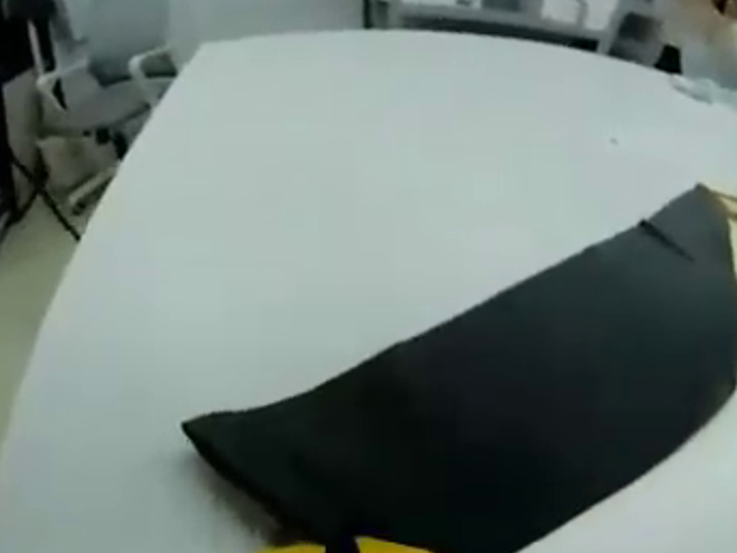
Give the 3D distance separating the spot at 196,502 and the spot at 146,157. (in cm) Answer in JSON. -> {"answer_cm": 31.9}
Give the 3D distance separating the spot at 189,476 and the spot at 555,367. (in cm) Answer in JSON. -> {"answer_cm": 15.9}
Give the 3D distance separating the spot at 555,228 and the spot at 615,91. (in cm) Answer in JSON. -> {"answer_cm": 53.5}
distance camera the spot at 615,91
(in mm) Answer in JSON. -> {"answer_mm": 632}
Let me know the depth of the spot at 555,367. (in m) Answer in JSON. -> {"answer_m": 0.188}
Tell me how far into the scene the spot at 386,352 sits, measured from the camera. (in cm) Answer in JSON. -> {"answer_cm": 19.2}
